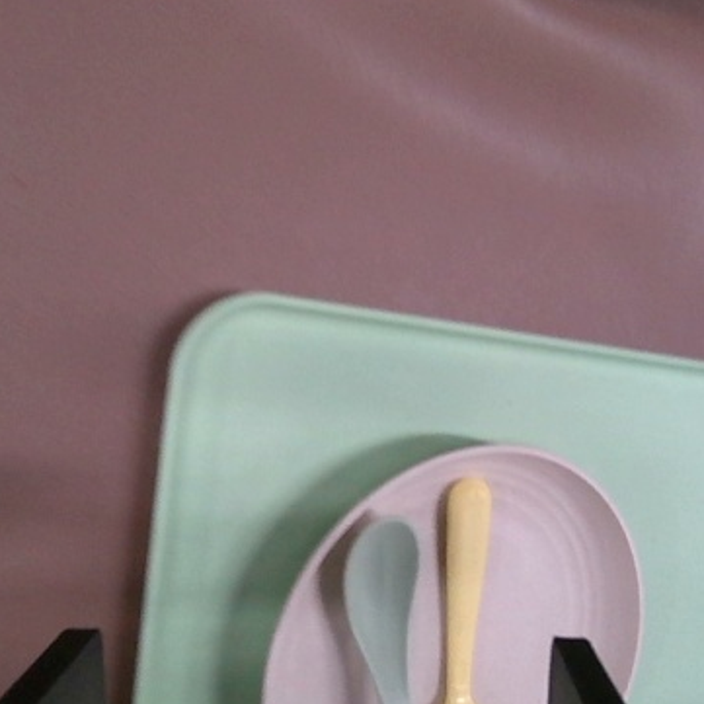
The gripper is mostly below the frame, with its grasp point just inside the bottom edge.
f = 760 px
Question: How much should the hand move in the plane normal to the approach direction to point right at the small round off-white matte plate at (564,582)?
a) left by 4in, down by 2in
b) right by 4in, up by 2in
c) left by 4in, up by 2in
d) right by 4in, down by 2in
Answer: d)

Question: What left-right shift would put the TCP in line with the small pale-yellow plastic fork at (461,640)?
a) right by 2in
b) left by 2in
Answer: a)

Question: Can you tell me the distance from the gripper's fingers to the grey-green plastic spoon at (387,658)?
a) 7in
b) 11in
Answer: a)

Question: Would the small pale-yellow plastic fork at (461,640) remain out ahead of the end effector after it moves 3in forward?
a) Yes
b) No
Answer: a)

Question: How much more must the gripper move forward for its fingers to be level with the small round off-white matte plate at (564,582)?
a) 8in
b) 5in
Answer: a)

